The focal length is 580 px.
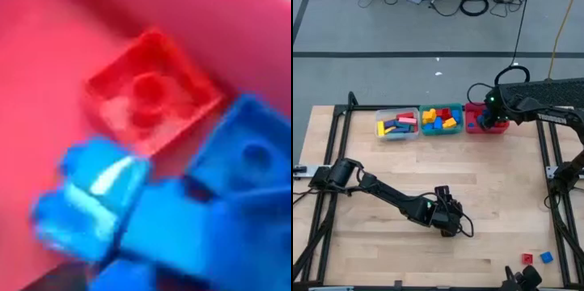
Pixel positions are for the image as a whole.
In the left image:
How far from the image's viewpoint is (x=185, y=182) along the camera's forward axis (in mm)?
171

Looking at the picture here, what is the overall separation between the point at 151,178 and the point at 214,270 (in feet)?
0.131

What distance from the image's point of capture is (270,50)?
0.504 feet

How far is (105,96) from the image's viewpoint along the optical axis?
0.179m

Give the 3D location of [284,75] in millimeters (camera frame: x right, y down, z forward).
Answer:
(38, -19, 158)

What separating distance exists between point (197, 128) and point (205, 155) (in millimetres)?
13

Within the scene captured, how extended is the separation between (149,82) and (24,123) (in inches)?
1.75

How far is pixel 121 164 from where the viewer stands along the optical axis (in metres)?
0.158

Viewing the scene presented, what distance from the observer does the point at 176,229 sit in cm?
15.6

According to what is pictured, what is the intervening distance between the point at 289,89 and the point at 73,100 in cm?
7.1

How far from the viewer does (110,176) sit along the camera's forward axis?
15.6 cm

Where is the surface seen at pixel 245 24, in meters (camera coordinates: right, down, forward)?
(0.026, -0.031, 0.151)

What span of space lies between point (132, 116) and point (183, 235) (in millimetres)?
41

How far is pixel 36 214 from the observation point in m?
0.156

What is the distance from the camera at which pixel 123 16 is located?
0.627 feet

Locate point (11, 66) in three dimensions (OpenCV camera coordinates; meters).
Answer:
(-0.044, -0.026, 0.194)

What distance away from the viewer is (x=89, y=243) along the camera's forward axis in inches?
5.97
